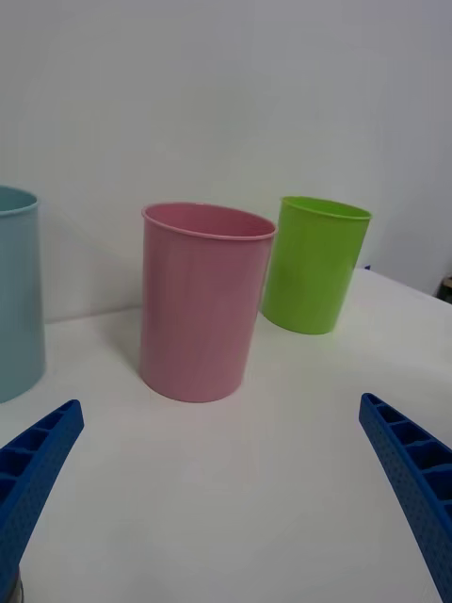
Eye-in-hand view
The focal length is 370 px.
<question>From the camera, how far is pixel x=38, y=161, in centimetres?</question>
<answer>49.5</answer>
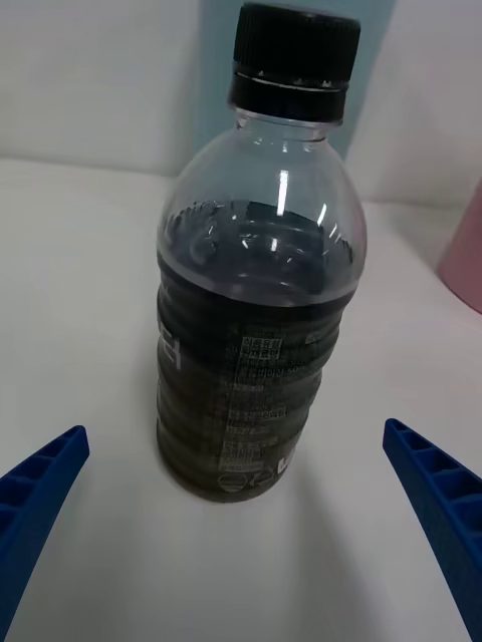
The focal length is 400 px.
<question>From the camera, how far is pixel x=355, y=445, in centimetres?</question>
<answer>21.8</answer>
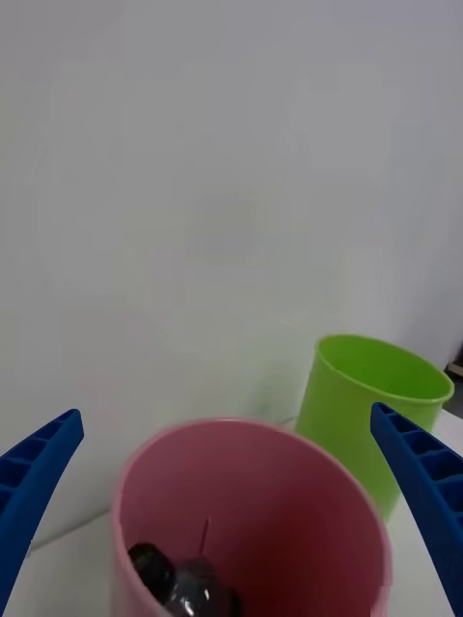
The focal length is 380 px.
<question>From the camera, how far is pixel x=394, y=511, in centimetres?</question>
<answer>53.9</answer>
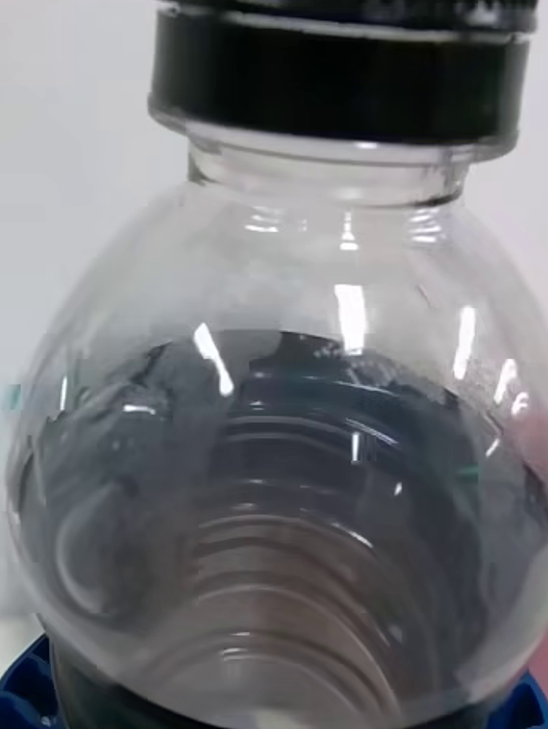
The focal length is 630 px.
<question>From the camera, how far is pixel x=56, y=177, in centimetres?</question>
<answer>39.6</answer>
